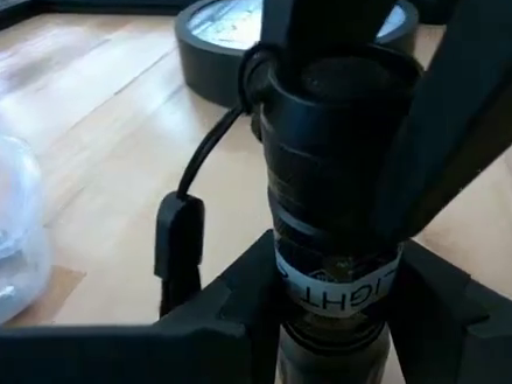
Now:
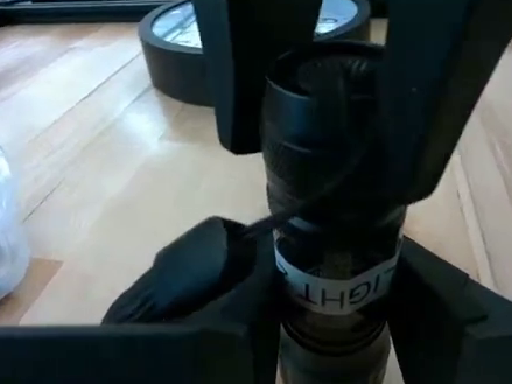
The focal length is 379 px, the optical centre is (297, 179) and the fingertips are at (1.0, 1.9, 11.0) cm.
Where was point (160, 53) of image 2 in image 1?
[193, 50]
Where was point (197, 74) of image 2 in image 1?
[231, 74]
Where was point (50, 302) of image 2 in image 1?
[71, 319]
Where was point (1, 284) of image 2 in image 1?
[21, 296]
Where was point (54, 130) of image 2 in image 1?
[83, 126]
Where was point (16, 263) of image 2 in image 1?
[37, 273]
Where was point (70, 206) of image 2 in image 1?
[96, 211]
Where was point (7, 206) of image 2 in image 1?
[32, 208]
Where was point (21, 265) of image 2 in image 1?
[42, 275]
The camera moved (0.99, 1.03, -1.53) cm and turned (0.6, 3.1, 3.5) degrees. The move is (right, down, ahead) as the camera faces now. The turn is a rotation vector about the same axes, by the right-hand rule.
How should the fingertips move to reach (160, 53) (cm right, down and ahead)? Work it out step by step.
Match in image 1: (193, 50)
Lens distortion: small
Corrected for the turn = (193, 50) rotated by (-0.6, -3.1, -3.5) degrees = (163, 60)
Disparity in y = 60 − 53 = 7 px, too small to triangulate
Estimated depth ≈ 27.6 cm
Right of the camera = (x − centre x) × depth ÷ focal length = (160 − 297) × 27.6 ÷ 379 = -10.0 cm
Down from the camera = (y − centre y) × depth ÷ focal length = (53 − 179) × 27.6 ÷ 379 = -9.2 cm
Offset = (right, down, depth) − fingertips = (-10.0, -9.2, 27.6) − (1.0, 1.9, 11.0) = (-11.0, -11.1, 16.6) cm
Would the fingertips close on that exact spot? no
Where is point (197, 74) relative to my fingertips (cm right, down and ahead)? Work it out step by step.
Match in image 1: (231, 74)
Lens distortion: small
Corrected for the turn = (231, 74) rotated by (-0.6, -3.1, -3.5) degrees = (204, 82)
Disparity in y = 82 − 74 = 8 px, too small to triangulate
Estimated depth ≈ 26.9 cm
Right of the camera = (x − centre x) × depth ÷ focal length = (197 − 297) × 26.9 ÷ 379 = -7.1 cm
Down from the camera = (y − centre y) × depth ÷ focal length = (74 − 179) × 26.9 ÷ 379 = -7.5 cm
Offset = (right, down, depth) − fingertips = (-7.1, -7.5, 26.9) − (1.0, 1.9, 11.0) = (-8.1, -9.4, 15.9) cm
Would the fingertips close on that exact spot? no
